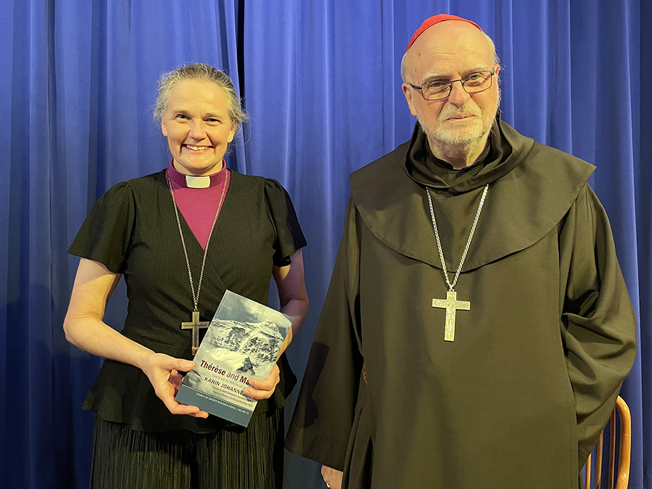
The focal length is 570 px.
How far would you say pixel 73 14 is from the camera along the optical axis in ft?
7.66

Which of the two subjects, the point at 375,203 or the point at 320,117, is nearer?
the point at 375,203

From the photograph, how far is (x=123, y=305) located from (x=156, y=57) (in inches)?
41.0

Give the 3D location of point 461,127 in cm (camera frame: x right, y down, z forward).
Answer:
(38, -33, 160)

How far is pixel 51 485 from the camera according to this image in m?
2.33

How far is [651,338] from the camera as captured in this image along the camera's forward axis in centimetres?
249

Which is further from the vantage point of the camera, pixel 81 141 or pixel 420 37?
pixel 81 141

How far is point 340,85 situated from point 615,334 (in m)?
1.56

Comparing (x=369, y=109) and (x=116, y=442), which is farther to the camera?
(x=369, y=109)

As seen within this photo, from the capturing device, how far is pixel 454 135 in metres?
1.60

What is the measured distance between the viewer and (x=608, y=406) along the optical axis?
153 cm

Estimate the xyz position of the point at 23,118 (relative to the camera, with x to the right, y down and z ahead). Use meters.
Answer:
(-1.23, -0.51, 2.34)

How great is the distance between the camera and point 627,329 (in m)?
1.51

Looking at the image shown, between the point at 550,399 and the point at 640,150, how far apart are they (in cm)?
159

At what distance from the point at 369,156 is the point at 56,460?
183 centimetres

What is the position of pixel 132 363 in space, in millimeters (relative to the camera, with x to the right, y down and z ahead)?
(-546, 337, 1622)

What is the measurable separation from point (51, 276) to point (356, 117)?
1440 millimetres

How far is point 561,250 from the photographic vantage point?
1562 millimetres

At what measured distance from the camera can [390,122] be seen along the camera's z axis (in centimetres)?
249

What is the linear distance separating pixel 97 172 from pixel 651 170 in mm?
2396

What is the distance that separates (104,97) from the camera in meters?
2.40
